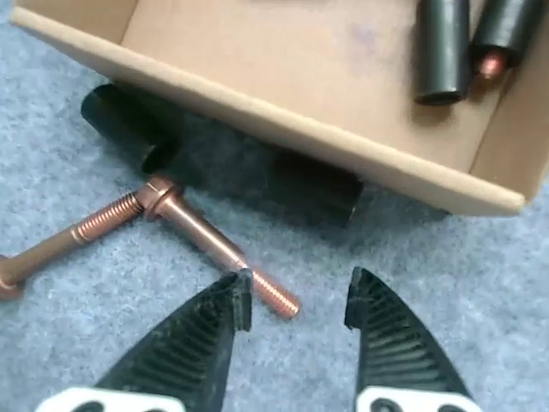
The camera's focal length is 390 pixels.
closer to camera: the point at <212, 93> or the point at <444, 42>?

point at <212, 93>

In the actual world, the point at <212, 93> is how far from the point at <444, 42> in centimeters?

8.2

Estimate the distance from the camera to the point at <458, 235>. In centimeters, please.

14.6

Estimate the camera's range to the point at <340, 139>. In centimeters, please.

9.9

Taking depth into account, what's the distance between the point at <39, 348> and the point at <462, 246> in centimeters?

17.7

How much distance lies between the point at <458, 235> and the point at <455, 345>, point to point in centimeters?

4.1

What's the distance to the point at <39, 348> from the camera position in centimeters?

16.4

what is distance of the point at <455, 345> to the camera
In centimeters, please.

14.5

